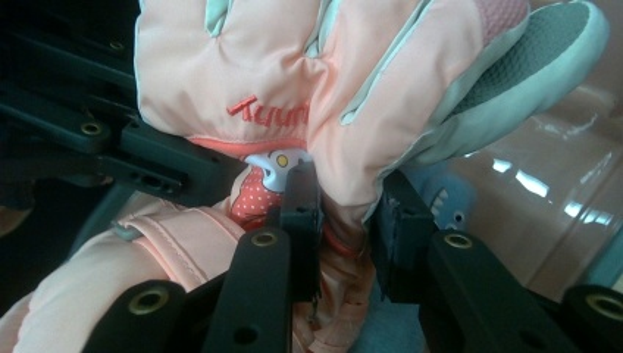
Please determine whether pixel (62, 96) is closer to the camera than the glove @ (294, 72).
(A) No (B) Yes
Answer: (A) No
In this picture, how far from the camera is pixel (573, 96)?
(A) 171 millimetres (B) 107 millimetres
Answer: (A) 171 millimetres
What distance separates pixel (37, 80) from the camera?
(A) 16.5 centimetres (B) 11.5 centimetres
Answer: (B) 11.5 centimetres
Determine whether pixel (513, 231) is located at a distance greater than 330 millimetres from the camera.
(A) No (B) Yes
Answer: (A) No
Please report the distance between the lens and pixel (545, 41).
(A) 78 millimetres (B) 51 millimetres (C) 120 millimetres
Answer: (A) 78 millimetres
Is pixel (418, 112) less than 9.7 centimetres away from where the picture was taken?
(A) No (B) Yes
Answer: (B) Yes
